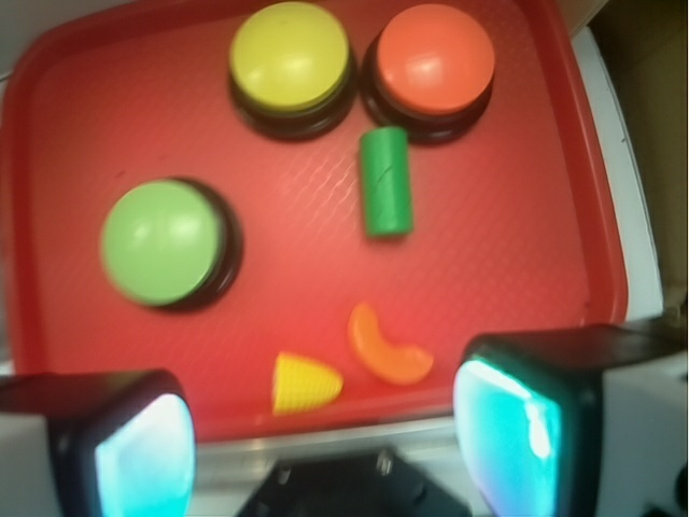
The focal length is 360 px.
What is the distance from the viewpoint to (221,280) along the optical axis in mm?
226

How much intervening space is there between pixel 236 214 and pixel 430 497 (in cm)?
21.5

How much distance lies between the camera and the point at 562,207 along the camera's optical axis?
0.239 meters

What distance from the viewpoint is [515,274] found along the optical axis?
236mm

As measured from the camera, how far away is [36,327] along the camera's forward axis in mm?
239

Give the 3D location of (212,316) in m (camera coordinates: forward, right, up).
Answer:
(0.238, -0.077, -0.035)

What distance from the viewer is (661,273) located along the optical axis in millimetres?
244

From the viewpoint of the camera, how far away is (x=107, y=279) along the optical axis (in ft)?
0.795

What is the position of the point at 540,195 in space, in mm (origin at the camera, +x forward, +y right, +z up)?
(239, 148, 47)

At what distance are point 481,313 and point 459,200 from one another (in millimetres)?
77

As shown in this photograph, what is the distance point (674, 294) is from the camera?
0.784 feet

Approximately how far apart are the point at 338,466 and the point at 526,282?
17.1cm

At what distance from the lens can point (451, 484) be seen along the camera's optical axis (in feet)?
0.733

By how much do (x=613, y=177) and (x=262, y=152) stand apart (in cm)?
25.9

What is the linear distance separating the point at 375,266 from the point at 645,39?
0.268 meters

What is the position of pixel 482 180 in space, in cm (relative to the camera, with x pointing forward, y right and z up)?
(23.9, 10.6, 5.7)

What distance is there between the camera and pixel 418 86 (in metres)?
0.207

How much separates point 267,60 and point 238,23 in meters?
0.074
